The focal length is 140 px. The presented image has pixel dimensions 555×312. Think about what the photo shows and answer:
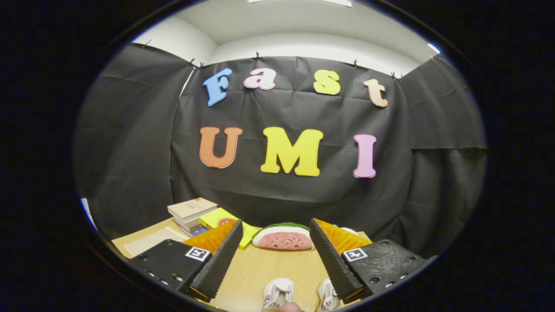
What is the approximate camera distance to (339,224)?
0.758 m

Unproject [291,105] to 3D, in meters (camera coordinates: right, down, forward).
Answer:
(0.062, -0.377, 0.805)

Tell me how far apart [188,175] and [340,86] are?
50.95 inches

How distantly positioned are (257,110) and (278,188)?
0.565m

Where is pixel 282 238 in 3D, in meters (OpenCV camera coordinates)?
(0.006, 0.387, 0.499)

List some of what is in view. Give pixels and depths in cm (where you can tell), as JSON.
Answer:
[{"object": "watermelon-slice toy", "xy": [284, 237], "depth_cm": 50.0}, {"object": "wooden tabletop", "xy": [264, 268]}, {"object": "yellow book", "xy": [221, 219], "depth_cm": 58.6}]

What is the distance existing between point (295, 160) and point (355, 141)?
0.393m

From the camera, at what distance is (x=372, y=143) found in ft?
2.432

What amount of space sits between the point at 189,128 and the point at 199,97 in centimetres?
31.8

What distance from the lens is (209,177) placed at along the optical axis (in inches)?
33.74

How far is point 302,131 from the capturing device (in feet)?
2.628

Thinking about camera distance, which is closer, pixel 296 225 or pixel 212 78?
pixel 296 225

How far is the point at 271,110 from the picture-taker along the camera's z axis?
2.691 ft

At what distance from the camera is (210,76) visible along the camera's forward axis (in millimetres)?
880

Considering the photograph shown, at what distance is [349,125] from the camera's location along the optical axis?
0.766 m

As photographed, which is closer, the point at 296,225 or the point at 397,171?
the point at 296,225

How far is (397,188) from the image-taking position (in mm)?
700

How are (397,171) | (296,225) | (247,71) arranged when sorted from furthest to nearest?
(247,71) > (397,171) > (296,225)
